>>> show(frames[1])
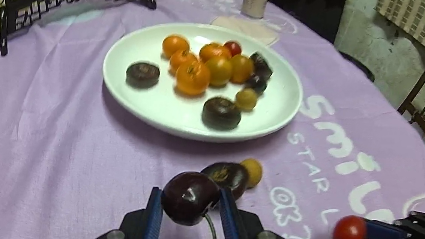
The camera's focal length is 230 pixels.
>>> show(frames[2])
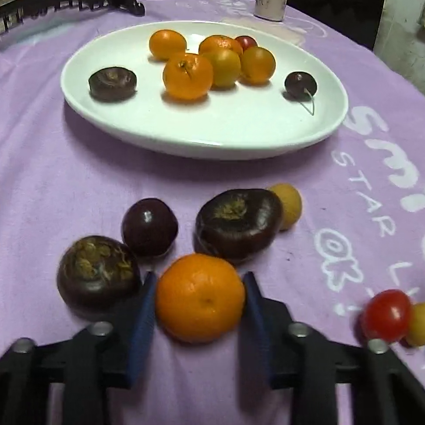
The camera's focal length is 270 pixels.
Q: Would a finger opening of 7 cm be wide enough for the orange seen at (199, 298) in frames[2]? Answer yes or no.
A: Yes
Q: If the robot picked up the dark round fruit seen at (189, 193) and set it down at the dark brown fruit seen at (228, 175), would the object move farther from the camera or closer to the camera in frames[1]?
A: Farther
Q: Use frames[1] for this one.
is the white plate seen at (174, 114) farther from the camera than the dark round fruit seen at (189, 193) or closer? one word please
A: Farther
